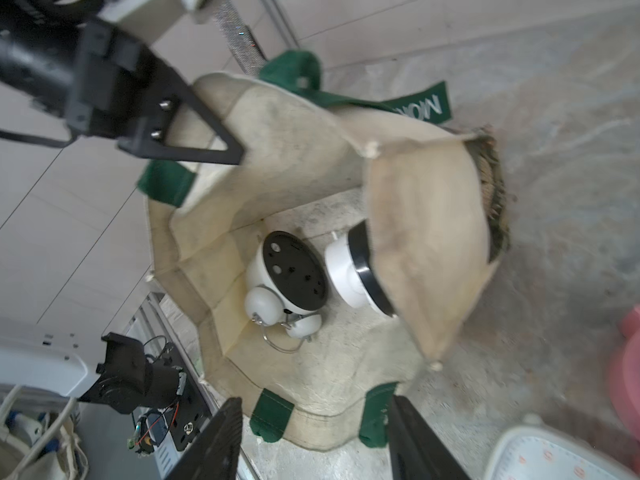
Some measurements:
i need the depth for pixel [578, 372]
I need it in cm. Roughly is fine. 22 cm.
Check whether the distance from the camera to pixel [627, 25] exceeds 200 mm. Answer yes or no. Yes.
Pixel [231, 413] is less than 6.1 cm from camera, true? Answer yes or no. No.
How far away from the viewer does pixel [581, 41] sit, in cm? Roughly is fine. 36 cm.
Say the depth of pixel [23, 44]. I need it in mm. 181 mm.
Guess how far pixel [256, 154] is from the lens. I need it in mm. 253 mm.
